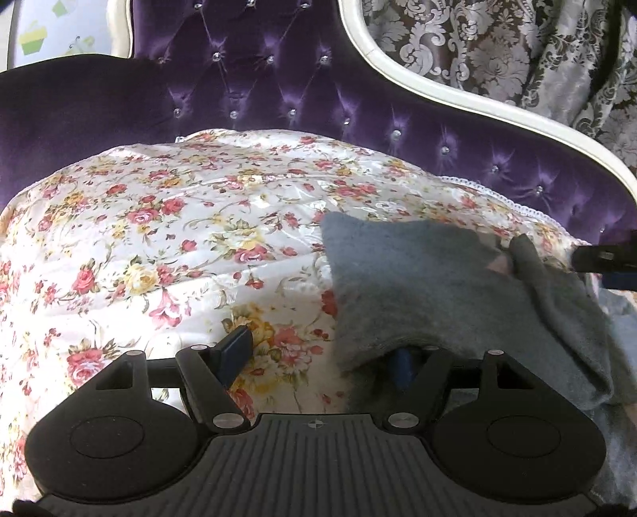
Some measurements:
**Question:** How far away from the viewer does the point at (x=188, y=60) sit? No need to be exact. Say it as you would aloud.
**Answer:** thirty-nine centimetres

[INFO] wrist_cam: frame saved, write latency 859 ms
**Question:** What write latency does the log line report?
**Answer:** 859 ms

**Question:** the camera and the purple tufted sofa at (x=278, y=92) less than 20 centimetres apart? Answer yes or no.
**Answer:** no

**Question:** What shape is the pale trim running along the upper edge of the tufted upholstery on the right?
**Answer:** It is a smooth, sweeping curve that slopes down to the right.

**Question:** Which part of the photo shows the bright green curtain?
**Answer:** None; the curtain is silvery grey with a dark pattern.

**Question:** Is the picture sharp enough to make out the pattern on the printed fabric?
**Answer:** Yes, the focus is clear enough to see the individual printed flowers.

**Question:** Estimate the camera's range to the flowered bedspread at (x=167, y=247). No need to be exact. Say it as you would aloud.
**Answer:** nineteen centimetres

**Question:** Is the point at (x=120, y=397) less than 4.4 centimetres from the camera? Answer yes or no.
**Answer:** no

